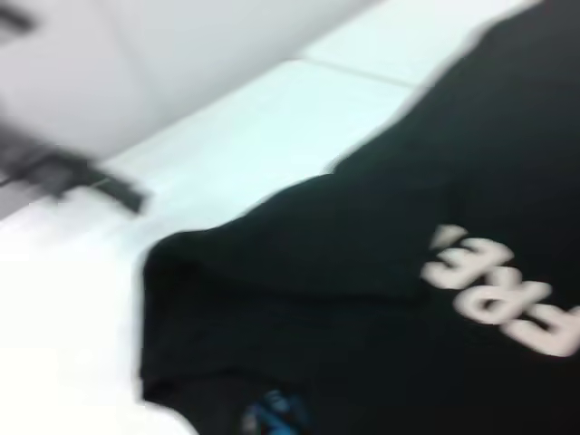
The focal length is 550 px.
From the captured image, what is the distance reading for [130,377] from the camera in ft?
1.349

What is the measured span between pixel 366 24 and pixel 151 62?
325mm

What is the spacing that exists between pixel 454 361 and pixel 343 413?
7.1cm

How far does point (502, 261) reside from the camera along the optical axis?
371mm

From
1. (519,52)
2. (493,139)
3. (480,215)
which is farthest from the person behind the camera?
(519,52)

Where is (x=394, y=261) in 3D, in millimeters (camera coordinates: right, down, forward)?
(73, 32, 405)

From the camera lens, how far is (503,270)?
36.4cm

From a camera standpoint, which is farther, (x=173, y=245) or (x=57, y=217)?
(x=57, y=217)

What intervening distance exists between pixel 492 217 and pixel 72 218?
474mm

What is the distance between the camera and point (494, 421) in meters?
0.285

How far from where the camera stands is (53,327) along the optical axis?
49.0cm

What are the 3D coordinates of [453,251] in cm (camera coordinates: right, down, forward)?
(11.3, 2.4, 39.3)

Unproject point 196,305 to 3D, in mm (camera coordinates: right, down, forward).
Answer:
(-79, 69, 436)

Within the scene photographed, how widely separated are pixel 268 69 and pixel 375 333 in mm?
623

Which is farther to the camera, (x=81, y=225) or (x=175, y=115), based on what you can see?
(x=175, y=115)

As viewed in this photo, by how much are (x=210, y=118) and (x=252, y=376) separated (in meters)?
0.471

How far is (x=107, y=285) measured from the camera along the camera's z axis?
1.698 feet

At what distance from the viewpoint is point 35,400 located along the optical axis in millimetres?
422

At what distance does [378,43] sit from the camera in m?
0.761

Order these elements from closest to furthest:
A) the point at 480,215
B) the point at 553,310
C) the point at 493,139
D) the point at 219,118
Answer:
the point at 553,310 < the point at 480,215 < the point at 493,139 < the point at 219,118

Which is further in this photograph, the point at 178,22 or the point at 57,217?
the point at 178,22

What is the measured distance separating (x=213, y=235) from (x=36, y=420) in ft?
0.640

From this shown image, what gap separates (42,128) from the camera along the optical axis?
2.530 feet
